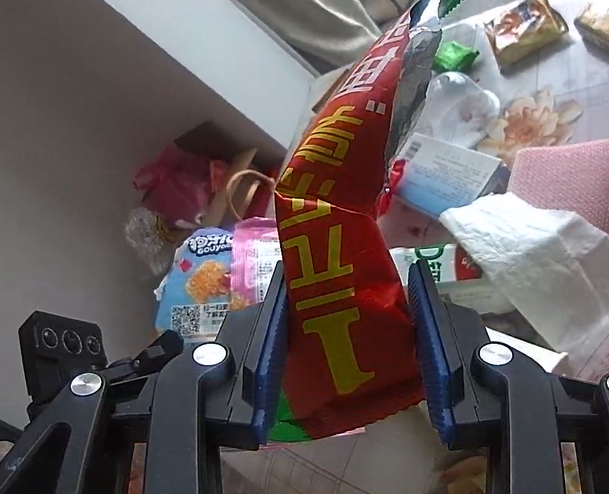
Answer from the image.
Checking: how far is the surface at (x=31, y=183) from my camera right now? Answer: approximately 1255 mm
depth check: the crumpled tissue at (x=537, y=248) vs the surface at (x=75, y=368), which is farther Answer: the surface at (x=75, y=368)
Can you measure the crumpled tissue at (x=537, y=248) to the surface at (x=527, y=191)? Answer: approximately 72 mm
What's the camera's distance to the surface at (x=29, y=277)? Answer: approximately 1258 mm
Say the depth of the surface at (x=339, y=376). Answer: approximately 105 mm
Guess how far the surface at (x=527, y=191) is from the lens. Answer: approximately 283 mm
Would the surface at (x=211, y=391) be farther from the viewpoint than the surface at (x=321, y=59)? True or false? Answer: false
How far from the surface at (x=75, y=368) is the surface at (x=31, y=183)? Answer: approximately 1255 mm
